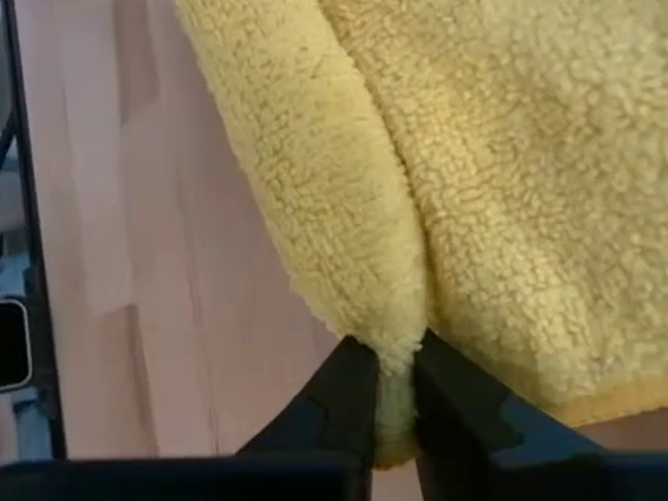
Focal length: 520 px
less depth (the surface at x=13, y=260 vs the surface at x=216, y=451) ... surface at x=216, y=451
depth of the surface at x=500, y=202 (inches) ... 4
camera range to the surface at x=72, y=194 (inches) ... 9
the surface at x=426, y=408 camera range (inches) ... 3
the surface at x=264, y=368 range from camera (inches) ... 6
